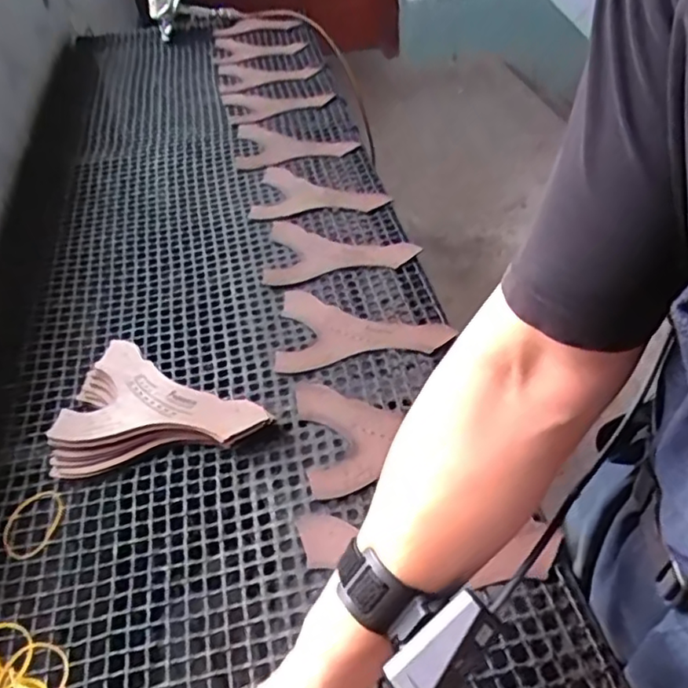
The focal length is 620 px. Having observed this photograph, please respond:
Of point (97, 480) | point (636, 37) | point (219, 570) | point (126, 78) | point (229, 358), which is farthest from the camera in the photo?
point (126, 78)

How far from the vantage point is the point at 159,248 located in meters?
0.967

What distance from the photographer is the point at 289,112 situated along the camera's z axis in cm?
127.3

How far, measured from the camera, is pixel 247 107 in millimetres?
1303

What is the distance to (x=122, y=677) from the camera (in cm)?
52.1

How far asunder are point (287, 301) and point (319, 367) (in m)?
0.139

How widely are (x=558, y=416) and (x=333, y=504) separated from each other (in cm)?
32.1

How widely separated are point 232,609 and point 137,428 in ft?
0.707

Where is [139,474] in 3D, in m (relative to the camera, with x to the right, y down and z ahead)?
(-0.217, 0.138, 0.658)

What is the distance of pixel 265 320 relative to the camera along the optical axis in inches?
32.88

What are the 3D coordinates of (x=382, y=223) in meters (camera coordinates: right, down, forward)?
(0.059, -0.189, 0.972)

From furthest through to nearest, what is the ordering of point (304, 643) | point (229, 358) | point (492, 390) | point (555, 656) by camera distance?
point (229, 358) → point (555, 656) → point (304, 643) → point (492, 390)

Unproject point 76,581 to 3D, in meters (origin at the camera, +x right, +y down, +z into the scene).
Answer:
(-0.251, 0.222, 0.583)

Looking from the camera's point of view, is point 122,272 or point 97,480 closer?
point 97,480

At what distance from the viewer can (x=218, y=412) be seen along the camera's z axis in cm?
66.6

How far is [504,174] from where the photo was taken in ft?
7.743

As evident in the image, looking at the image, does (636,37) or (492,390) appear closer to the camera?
(636,37)

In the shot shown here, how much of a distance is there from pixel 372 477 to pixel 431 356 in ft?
0.605

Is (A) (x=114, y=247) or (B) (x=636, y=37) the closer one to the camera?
(B) (x=636, y=37)

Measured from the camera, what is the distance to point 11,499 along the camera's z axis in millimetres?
643

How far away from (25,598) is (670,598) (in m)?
0.533

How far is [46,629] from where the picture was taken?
1.814 ft

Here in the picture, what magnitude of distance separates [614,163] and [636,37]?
0.162 feet
